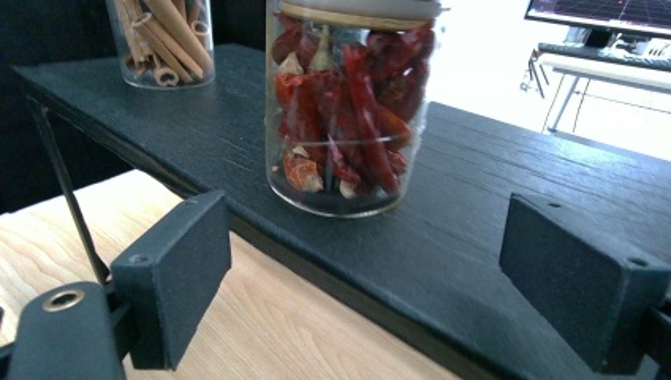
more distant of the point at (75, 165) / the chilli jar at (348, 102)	The point at (75, 165)
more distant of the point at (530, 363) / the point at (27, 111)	The point at (27, 111)
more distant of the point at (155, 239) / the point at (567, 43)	The point at (567, 43)
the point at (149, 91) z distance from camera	23cm
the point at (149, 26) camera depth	22cm
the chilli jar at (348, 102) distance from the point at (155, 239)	7cm
